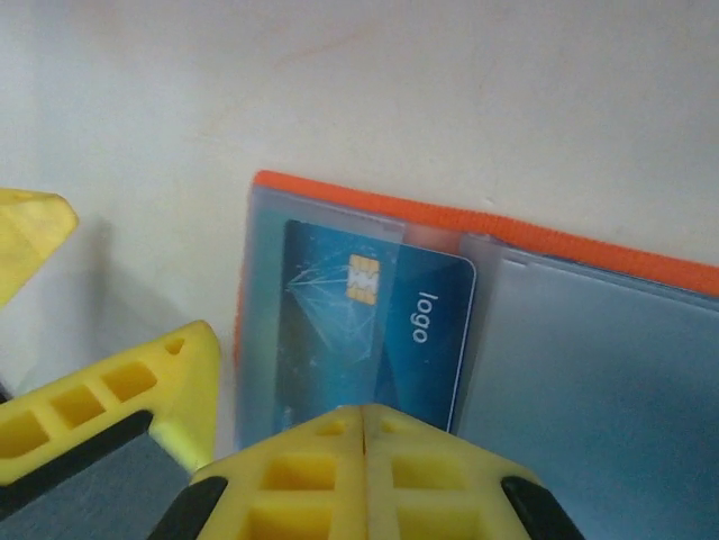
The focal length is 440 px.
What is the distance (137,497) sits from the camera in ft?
0.317

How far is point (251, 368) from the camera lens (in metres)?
0.151

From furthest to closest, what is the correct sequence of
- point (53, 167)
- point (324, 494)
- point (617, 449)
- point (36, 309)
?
point (36, 309) → point (53, 167) → point (617, 449) → point (324, 494)

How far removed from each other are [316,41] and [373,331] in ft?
0.258

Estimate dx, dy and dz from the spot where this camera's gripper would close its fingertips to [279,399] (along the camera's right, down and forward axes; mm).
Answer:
(-27, 8, 49)

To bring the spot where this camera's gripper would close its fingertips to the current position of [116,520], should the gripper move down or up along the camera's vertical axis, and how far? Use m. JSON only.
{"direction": "down", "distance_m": 0.020}

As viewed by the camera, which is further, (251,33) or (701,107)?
(251,33)

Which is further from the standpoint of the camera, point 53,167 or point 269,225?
point 53,167

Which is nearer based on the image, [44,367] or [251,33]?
[251,33]

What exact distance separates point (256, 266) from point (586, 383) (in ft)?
0.326

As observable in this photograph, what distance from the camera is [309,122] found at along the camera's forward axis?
12.3 centimetres

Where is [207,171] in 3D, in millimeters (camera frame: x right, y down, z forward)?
(-52, -34, 152)

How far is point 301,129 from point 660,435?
0.109m

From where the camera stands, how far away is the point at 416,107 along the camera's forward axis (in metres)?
0.104

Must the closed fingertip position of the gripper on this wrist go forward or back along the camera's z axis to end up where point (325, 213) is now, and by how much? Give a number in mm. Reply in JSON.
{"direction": "forward", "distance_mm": 28}

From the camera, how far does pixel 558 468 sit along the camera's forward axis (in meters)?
0.090

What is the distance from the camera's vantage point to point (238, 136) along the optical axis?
0.461 feet

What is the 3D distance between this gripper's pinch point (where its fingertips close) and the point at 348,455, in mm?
24

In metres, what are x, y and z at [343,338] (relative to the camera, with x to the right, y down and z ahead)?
(-0.004, 0.018, 0.120)

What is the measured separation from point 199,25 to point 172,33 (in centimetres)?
1.5

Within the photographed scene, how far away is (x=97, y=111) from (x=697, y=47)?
0.207 meters

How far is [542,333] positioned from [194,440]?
0.084 meters

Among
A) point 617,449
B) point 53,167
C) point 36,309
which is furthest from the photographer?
point 36,309

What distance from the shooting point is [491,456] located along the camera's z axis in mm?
70

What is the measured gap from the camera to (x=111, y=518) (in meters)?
0.093

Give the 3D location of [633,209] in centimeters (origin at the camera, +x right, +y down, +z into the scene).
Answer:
(5.2, -1.1, 8.2)

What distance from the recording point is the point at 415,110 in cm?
10.5
